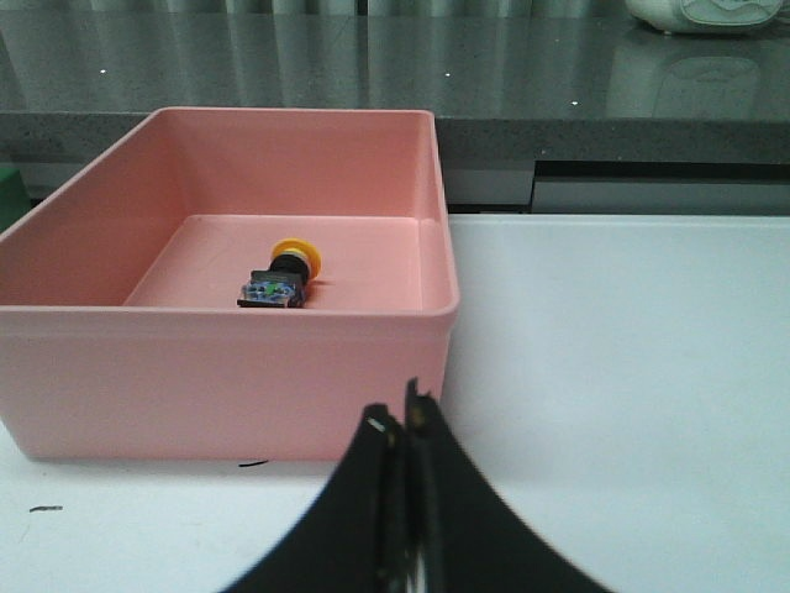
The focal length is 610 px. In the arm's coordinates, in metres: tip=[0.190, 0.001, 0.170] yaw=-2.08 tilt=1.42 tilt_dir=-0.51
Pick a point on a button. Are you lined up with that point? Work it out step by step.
Button: pixel (283, 273)
Where the gripper would land if it went straight down: below the picture
Gap right in the picture ≈ -0.082 m
Gap up in the picture ≈ 0.289 m
Picture right, in the arm's axes = (cos(yaw), sin(yaw)) = (cos(-2.08), sin(-2.08)) = (-0.487, -0.873)
Picture up, in the arm's axes = (-sin(yaw), cos(yaw)) = (0.873, -0.487)
Move = gap right × picture right + gap up × picture up = -0.082 × (-0.487, -0.873) + 0.289 × (0.873, -0.487) = (0.292, -0.069) m
Target = tip + move = (0.190, 0.001) + (0.292, -0.069) = (0.482, -0.068) m
Length of the move = √(0.292² + (-0.069)²) = 0.300 m
Lined up (within 0.02 m)? 0.300 ≥ 0.02, so no
